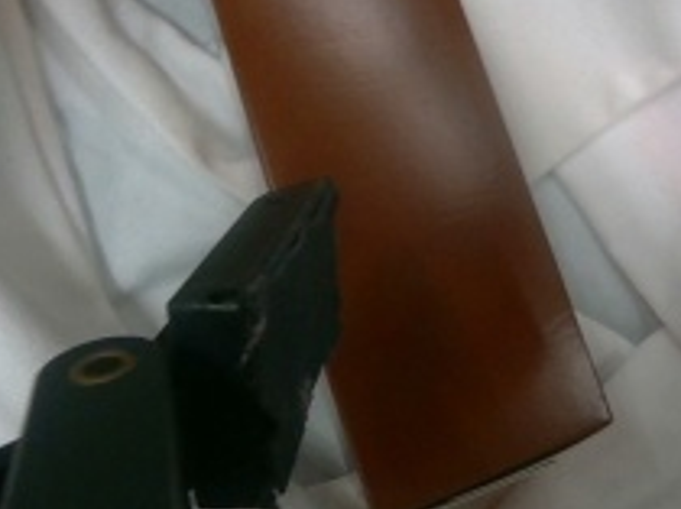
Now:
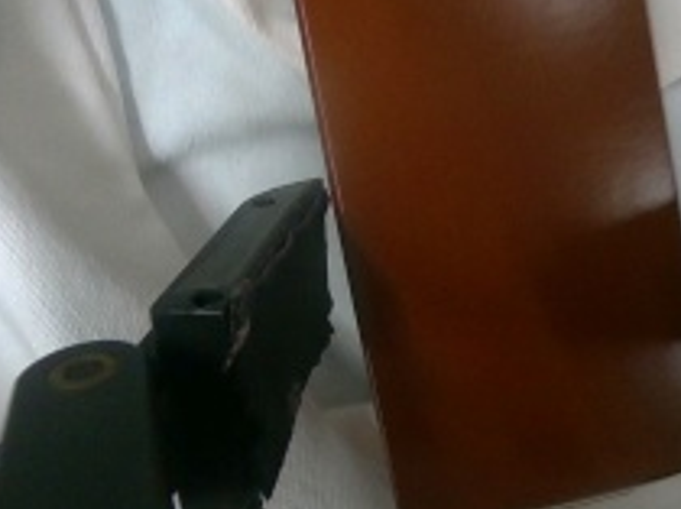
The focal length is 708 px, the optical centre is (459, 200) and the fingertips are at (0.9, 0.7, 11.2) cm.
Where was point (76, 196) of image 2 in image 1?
[61, 314]
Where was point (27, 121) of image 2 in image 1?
[17, 258]
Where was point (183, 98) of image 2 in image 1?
[142, 236]
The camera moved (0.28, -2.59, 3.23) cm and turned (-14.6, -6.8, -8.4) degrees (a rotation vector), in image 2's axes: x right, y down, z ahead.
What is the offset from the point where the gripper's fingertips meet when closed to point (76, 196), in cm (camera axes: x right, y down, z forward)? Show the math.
Match in image 1: (61, 314)
Lens distortion: small
Without the rotation = (61, 314) rotated by (14.6, 6.8, 8.4) degrees = (166, 81)
Disparity in y = 81 − 196 = -115 px
Pixels from centre = 81 − 200 = -119 px
Depth = (focal length × move down − pixels from centre × move ahead) ÷ disparity = (708 × (-2.59) − (-119) × 3.23) ÷ (-115) = (-1833.72 − (-384.37)) ÷ (-115) = -1449.35 ÷ (-115) = 12.6 cm
Right of the camera = (x − centre x) × depth ÷ focal length = (76 − 459) × 12.6 ÷ 708 = -6.8 cm
Down from the camera = (y − centre y) × depth ÷ focal length = (196 − 200) × 12.6 ÷ 708 = -0.1 cm
Offset = (right, down, depth) − fingertips = (-6.8, -0.1, 12.6) − (0.9, 0.7, 11.2) = (-7.7, -0.8, 1.4) cm
Between the fingers? no
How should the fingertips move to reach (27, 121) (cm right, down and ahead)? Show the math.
Match in image 1: (17, 258)
Lens distortion: small
Without the rotation = (17, 258) rotated by (14.6, 6.8, 8.4) degrees = (127, 22)
Disparity in x = 127 − 27 = 100 px
Pixels from centre = 127 − 459 = -332 px
Depth = (focal length × move right − pixels from centre × move ahead) ÷ disparity = (708 × 0.28 − (-332) × 3.23) ÷ 100 = (198.24 − (-1072.36)) ÷ 100 = 1270.6 ÷ 100 = 12.7 cm
Right of the camera = (x − centre x) × depth ÷ focal length = (27 − 459) × 12.7 ÷ 708 = -7.7 cm
Down from the camera = (y − centre y) × depth ÷ focal length = (121 − 200) × 12.7 ÷ 708 = -1.4 cm
Offset = (right, down, depth) − fingertips = (-7.7, -1.4, 12.7) − (0.9, 0.7, 11.2) = (-8.6, -2.1, 1.5) cm
Between the fingers? no
